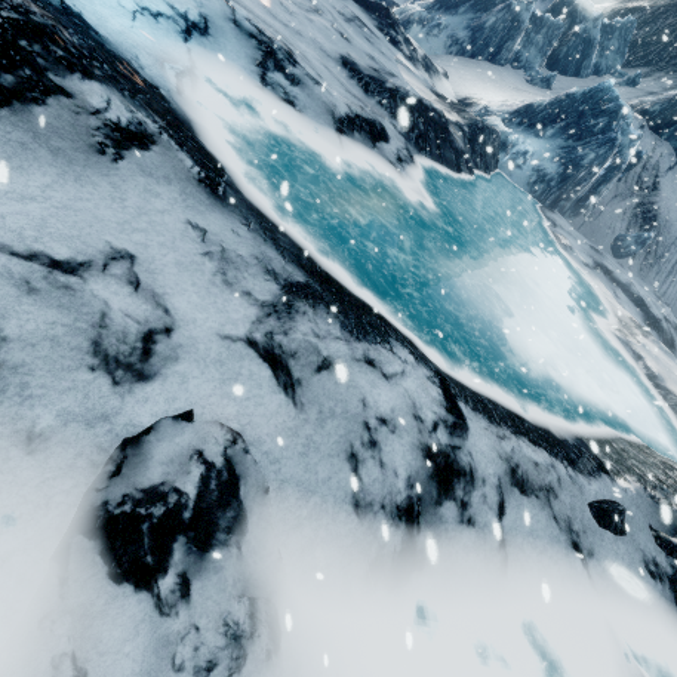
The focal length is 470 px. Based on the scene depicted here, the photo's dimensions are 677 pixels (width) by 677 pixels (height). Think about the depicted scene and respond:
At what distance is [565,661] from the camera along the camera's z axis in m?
5.17

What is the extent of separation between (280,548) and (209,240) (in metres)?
2.78

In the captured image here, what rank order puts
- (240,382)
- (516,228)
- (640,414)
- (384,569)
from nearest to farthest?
1. (240,382)
2. (384,569)
3. (640,414)
4. (516,228)

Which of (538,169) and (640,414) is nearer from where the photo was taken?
(640,414)

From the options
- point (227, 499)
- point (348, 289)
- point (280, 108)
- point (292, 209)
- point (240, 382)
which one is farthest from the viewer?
point (280, 108)

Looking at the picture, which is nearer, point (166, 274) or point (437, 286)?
point (166, 274)

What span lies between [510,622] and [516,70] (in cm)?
3806

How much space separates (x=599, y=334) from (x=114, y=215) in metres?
14.6

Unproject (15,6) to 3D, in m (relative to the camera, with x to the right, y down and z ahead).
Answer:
(-3.01, -3.09, 4.00)

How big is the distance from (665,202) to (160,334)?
31854 millimetres

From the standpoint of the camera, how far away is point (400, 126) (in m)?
13.4

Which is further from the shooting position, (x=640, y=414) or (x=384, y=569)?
(x=640, y=414)

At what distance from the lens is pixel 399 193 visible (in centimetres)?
1066

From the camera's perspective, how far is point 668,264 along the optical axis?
2663cm

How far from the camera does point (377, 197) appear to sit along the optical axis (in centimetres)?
975

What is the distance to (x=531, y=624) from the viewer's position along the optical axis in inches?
200

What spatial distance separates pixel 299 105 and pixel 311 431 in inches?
304

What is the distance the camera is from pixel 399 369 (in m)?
5.22

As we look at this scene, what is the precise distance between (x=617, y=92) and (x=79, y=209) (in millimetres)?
30500

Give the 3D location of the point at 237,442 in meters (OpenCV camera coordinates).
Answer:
(-0.78, 0.77, 3.65)

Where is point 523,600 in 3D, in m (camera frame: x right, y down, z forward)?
(1.85, 2.61, 5.16)

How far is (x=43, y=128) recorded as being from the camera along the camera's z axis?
148 inches

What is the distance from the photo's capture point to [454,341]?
8.12 metres
